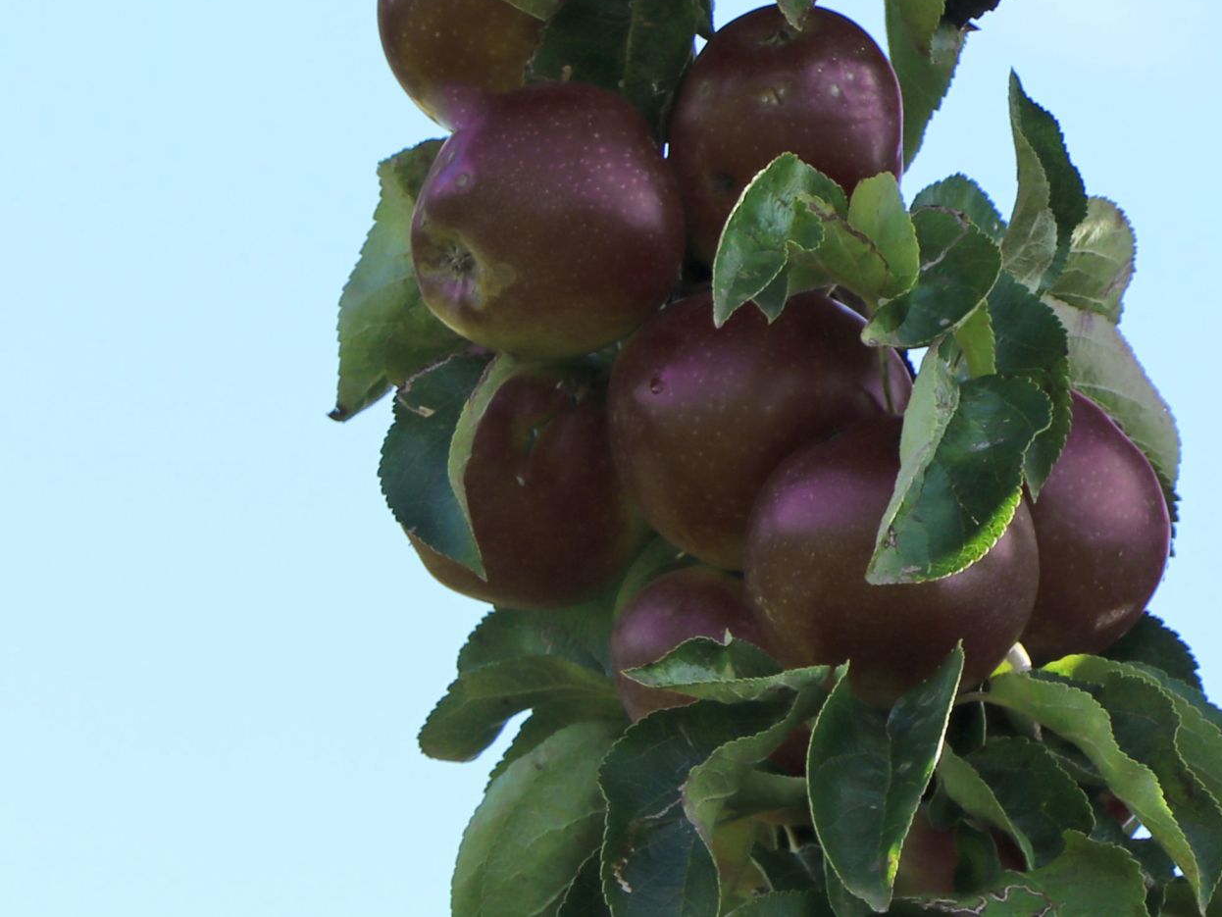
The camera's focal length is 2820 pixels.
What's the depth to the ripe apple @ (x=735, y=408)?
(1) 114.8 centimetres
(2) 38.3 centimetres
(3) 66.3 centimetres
3
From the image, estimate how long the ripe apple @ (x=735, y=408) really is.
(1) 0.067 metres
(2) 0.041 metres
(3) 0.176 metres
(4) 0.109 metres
1
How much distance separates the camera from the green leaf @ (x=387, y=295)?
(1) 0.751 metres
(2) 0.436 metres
1
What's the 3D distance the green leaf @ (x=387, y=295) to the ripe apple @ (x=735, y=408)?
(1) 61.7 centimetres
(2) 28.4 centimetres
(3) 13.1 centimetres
3
